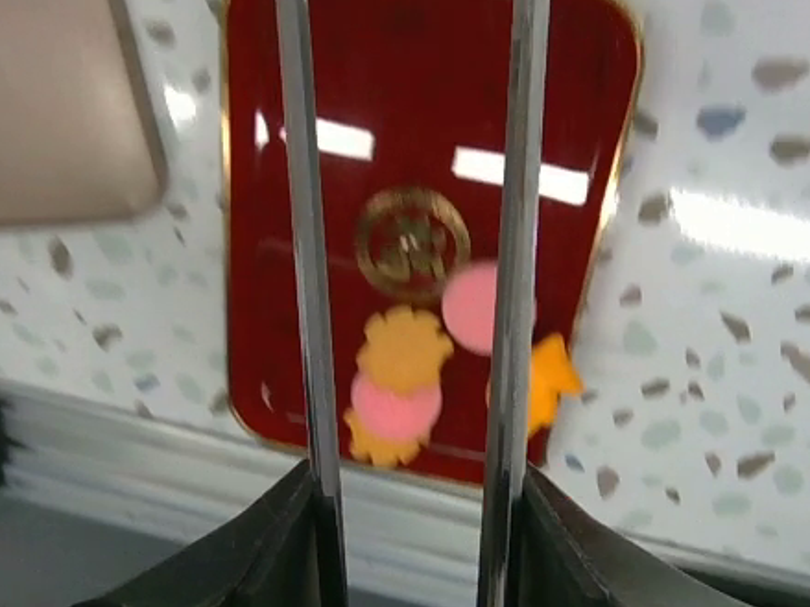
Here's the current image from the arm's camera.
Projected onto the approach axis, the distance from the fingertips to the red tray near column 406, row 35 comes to 21.8 centimeters.
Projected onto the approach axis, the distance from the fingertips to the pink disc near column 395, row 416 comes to 13.9 centimeters.
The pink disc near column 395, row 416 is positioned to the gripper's left.
